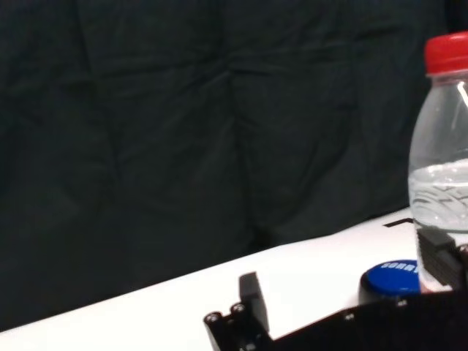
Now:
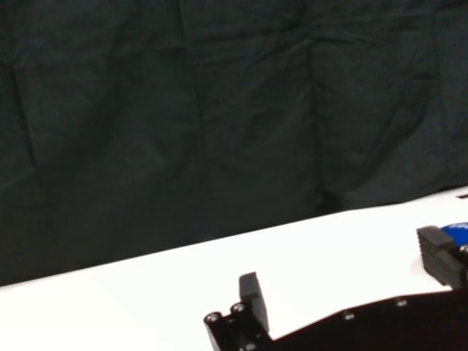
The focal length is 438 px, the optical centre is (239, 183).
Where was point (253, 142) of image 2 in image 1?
[175, 181]
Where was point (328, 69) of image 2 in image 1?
[250, 102]
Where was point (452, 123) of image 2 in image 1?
[373, 152]
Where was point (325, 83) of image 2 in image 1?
[248, 116]
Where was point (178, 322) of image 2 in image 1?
out of view
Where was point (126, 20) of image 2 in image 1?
[21, 53]
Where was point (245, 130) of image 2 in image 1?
[166, 168]
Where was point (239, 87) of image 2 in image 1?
[157, 123]
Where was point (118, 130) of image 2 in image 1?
[16, 176]
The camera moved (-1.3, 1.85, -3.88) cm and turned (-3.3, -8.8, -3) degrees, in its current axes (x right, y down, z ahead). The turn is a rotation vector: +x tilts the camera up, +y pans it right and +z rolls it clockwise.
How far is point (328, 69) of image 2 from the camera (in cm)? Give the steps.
Same point in image 1: (250, 102)
Lens distortion: small
Without the rotation = (250, 102) rotated by (3.3, 8.8, 3) degrees = (324, 76)
Parallax in y = 76 - 69 = 7 px, too small to triangulate
Depth by eye ≈ 60.4 cm
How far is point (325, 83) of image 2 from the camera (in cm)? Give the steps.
Same point in image 1: (248, 116)
Lens distortion: small
Without the rotation = (248, 116) rotated by (3.3, 8.8, 3) degrees = (321, 91)
Parallax in y = 91 - 83 = 8 px, too small to triangulate
Depth by eye ≈ 61.1 cm
